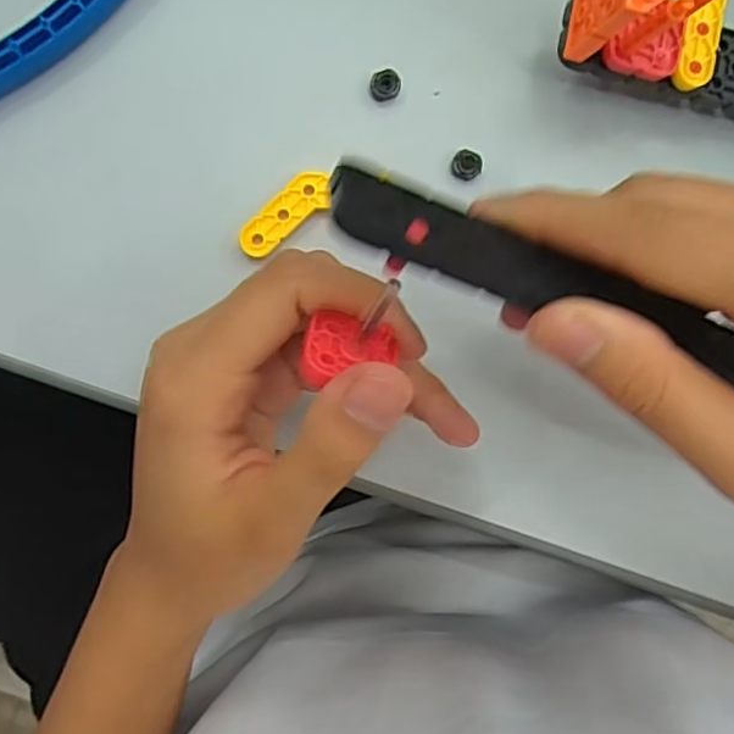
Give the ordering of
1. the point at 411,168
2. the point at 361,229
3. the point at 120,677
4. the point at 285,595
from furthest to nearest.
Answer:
1. the point at 285,595
2. the point at 411,168
3. the point at 120,677
4. the point at 361,229

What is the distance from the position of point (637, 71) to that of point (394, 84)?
8.2cm

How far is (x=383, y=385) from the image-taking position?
0.166 m

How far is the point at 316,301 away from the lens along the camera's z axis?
0.185 metres

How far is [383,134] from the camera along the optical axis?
0.839 ft

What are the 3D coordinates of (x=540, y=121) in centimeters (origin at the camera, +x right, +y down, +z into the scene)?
(6.3, -8.9, 25.5)

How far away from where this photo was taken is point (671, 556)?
0.272 metres

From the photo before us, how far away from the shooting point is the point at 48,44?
240mm

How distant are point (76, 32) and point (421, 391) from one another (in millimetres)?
170

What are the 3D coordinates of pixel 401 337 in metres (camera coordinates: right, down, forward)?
(0.010, -0.008, 0.192)

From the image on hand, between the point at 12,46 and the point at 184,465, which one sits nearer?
the point at 184,465

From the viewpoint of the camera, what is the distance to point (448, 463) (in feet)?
0.863

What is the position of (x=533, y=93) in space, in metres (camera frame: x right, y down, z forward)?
(0.061, -0.100, 0.255)

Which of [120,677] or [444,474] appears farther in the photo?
[444,474]

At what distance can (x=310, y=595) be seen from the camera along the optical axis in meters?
0.341

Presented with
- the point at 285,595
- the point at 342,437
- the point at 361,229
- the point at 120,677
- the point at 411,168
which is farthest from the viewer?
the point at 285,595

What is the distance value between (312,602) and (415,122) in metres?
0.224

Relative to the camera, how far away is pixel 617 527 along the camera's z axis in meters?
0.272

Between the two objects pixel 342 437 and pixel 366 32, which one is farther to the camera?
pixel 366 32

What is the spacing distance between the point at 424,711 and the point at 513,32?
0.783 ft

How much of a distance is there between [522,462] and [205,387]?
135 mm

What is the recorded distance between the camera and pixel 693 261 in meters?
0.149

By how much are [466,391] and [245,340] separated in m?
0.107
